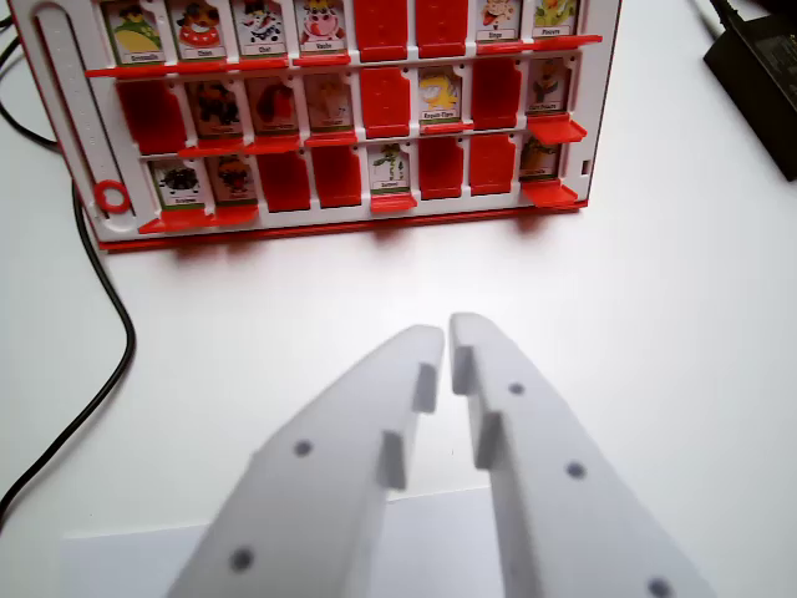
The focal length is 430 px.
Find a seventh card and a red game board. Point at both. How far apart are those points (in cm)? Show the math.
Seventh card: at (498, 19), depth: about 23.0 cm
Red game board: at (336, 112), depth: about 24.8 cm
Difference in the image plane: about 9.8 cm
Depth difference = 24.8 - 23.0 = 1.8 cm
Total distance = sqrt(difference in the image plane^2 + depth difference^2) = sqrt(9.8^2 + 1.8^2) = 10.0 cm
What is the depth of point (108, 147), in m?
0.24
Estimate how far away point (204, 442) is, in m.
0.23
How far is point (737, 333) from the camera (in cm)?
25.5
